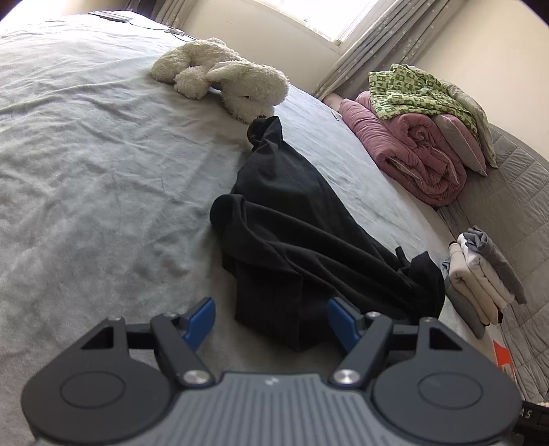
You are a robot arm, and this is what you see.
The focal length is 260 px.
[INFO] the rolled pink quilt at (412, 148) depth: 0.871 m
[INFO] the crumpled black garment at (292, 233) camera depth: 0.228 m
[INFO] depth at the grey bed sheet at (86, 172): 0.174 m
[INFO] the white plush dog at (223, 75) depth estimate: 0.368 m
[INFO] the grey bed sheet at (86, 172) ↔ the white plush dog at (223, 75) distance: 0.306 m
